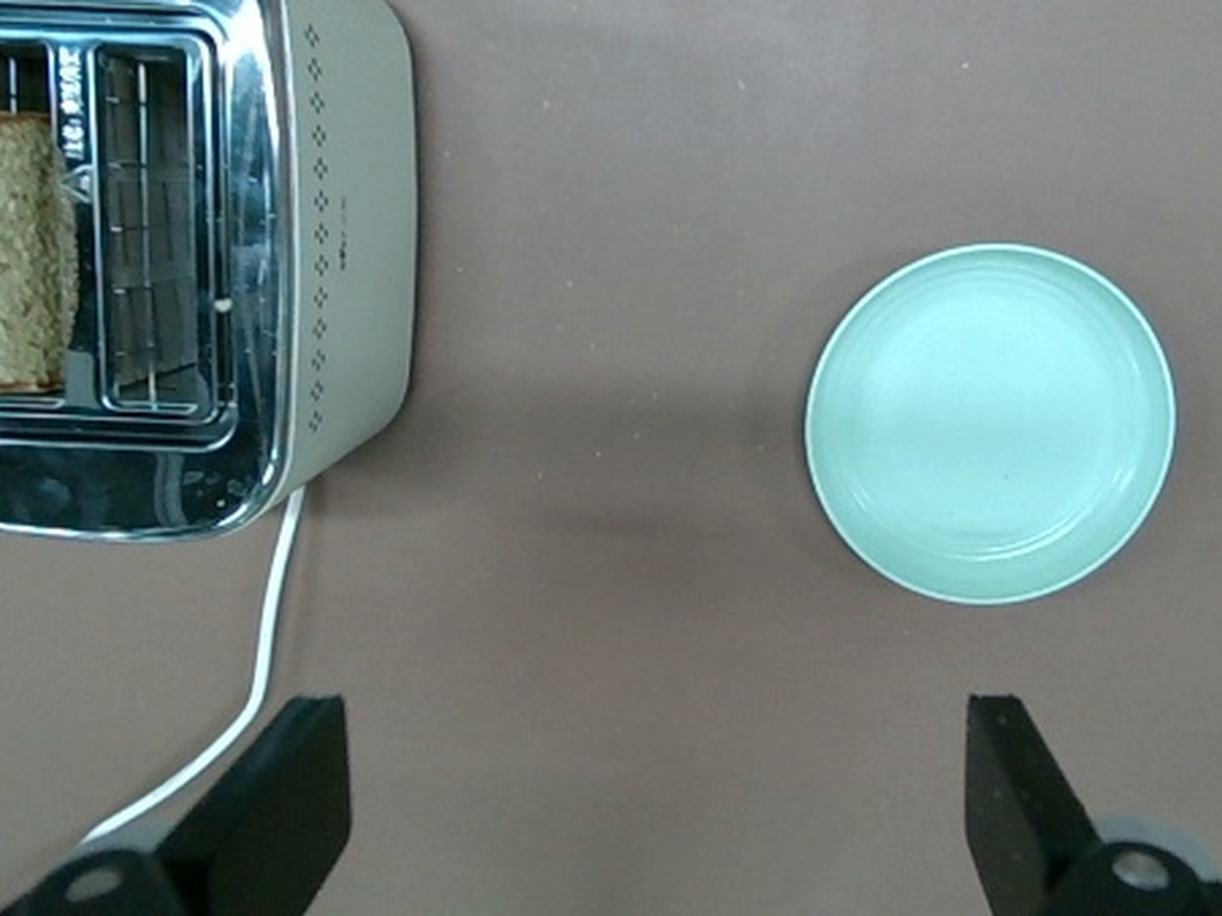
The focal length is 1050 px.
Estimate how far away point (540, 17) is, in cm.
56.1
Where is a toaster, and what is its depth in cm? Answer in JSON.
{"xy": [220, 79], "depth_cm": 38.7}
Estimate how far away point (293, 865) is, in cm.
13.3
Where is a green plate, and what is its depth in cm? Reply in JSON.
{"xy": [993, 397], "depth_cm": 58.0}
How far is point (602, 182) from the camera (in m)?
0.573
